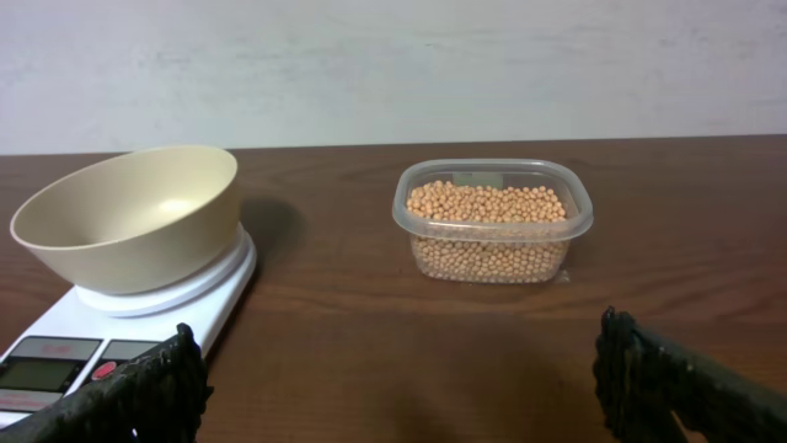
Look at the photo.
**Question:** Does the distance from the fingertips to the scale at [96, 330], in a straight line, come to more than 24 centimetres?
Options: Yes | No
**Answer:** Yes

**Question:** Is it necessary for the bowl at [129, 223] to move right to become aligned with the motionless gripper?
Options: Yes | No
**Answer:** Yes

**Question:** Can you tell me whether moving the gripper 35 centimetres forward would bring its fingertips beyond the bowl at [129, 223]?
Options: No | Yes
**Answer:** Yes

